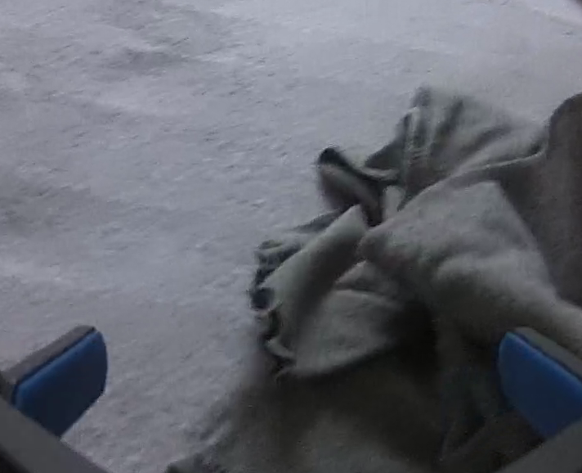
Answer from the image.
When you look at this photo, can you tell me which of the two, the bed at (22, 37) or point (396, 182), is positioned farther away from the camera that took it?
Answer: bed at (22, 37)
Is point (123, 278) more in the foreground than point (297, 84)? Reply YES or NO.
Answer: YES
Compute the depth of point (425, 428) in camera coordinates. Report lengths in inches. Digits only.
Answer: 8.3
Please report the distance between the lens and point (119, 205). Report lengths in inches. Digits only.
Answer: 10.3
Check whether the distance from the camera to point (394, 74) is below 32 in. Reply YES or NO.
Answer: YES
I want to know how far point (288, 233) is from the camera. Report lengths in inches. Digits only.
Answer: 10.6
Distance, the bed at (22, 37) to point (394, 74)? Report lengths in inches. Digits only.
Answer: 9.2
